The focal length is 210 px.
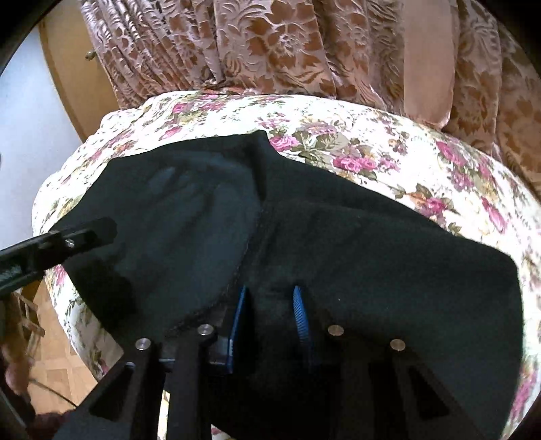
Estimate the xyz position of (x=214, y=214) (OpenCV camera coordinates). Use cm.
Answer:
(-4.5, -1.8, 16.9)

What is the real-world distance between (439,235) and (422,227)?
1.5cm

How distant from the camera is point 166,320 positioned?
12.7cm

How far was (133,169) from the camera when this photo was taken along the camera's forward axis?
23.7cm

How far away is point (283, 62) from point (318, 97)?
0.375ft

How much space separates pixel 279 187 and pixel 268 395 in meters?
0.144

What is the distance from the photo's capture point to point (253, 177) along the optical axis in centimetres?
17.9

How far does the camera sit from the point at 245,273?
0.427 ft

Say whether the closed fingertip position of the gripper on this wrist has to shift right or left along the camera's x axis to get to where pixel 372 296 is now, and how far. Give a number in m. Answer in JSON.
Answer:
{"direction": "right", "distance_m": 0.059}

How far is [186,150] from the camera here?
0.724 ft

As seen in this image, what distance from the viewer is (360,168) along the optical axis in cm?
21.6

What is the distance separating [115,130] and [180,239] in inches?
25.30

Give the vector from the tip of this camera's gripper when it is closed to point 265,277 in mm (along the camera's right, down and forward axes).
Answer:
(-3, -11, -4)

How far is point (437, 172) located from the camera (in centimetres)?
21.0

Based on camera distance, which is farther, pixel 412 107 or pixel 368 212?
pixel 412 107

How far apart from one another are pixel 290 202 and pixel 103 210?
244 mm

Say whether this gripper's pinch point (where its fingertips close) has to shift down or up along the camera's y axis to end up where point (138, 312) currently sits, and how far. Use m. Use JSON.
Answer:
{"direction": "down", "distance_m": 0.022}

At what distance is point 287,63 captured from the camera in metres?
0.340

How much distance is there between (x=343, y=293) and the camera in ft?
0.368

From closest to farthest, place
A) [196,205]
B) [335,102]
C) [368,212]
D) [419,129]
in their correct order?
[368,212] → [196,205] → [419,129] → [335,102]

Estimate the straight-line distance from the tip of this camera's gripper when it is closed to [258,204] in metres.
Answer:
0.071

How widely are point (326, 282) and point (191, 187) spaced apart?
0.499 ft

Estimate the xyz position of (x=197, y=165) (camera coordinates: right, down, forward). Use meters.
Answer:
(-0.075, -0.074, 0.203)

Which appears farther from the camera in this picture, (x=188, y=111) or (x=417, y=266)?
(x=188, y=111)

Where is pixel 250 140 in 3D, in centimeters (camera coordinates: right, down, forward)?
(-2.0, -9.7, 19.8)

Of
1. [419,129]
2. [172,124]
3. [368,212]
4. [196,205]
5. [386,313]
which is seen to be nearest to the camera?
[386,313]

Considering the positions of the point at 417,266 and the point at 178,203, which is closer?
the point at 417,266
